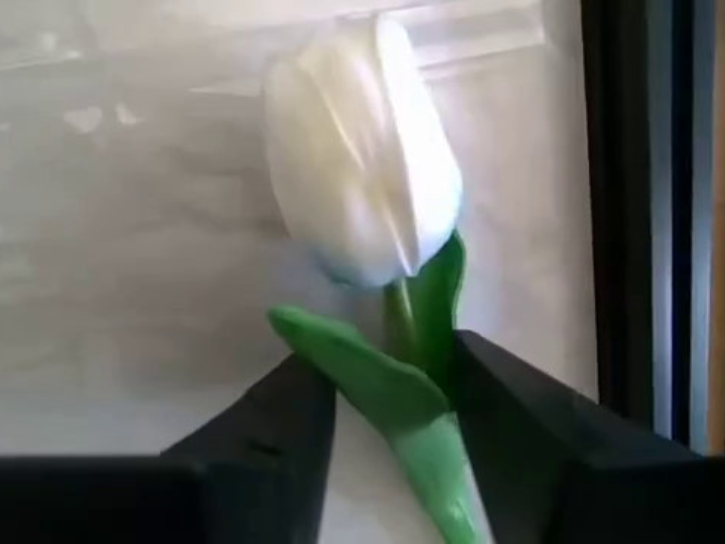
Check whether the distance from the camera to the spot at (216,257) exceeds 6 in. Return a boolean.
false

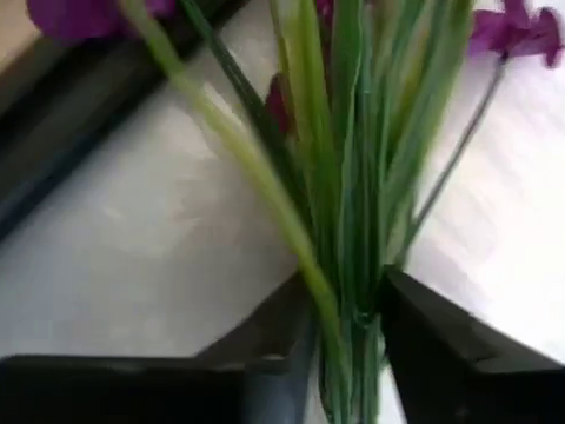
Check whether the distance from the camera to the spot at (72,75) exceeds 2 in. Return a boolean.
true

